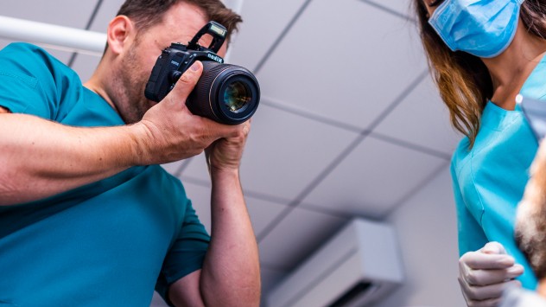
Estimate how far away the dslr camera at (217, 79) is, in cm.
119.8
